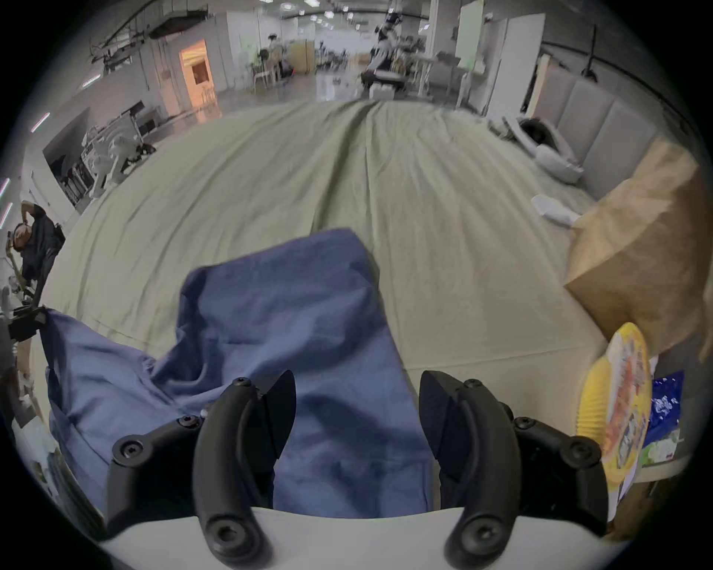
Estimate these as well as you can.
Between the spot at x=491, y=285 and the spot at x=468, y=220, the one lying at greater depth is the spot at x=468, y=220.
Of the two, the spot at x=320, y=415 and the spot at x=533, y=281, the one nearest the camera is the spot at x=320, y=415.
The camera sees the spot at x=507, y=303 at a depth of 17.0 cm.
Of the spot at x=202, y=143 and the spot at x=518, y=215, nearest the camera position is the spot at x=518, y=215.
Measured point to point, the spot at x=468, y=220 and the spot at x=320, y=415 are 24.6 cm apart.
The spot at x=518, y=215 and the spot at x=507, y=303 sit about 15.9 cm from each other.
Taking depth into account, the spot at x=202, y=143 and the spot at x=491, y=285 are 68.3 cm apart.
